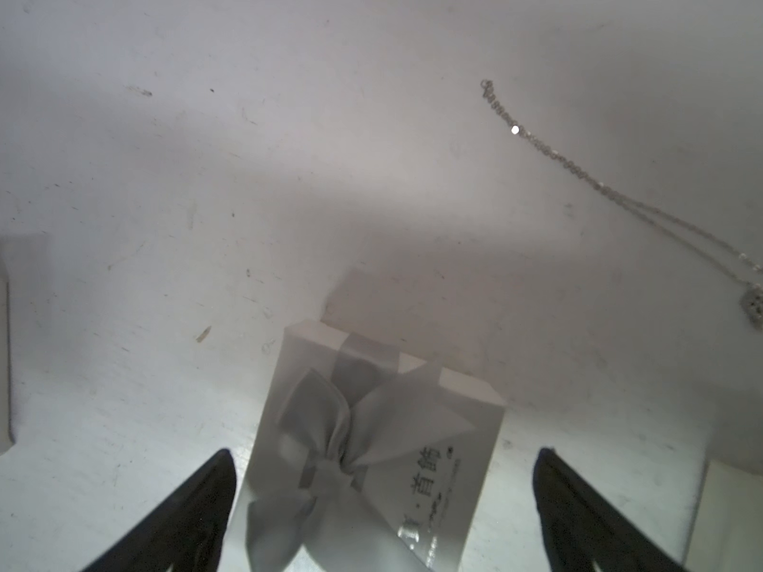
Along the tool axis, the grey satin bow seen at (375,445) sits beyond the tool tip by 5 millimeters.
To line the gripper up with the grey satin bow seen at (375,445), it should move 4 millimeters left and 1 millimeter up.
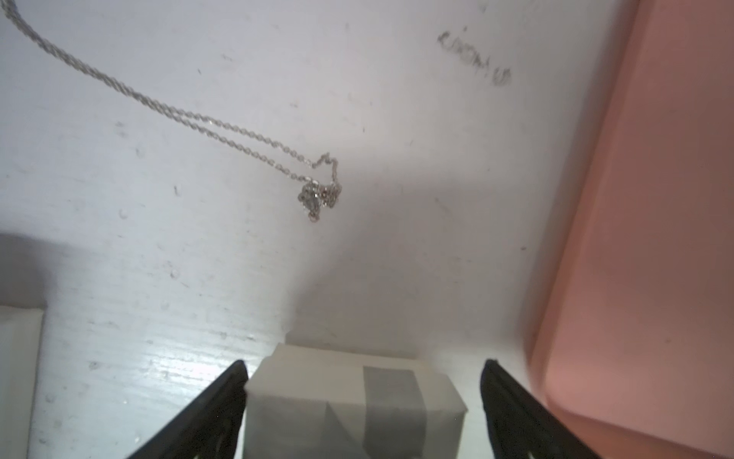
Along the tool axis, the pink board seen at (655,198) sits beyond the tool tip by 56 millimeters.
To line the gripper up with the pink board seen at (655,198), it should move 140 millimeters right and 43 millimeters up.
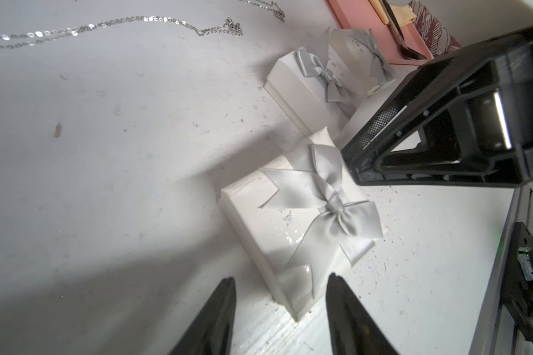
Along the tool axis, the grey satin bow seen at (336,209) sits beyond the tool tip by 33 millimeters.
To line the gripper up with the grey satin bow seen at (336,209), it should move 30 millimeters right and 14 millimeters up.
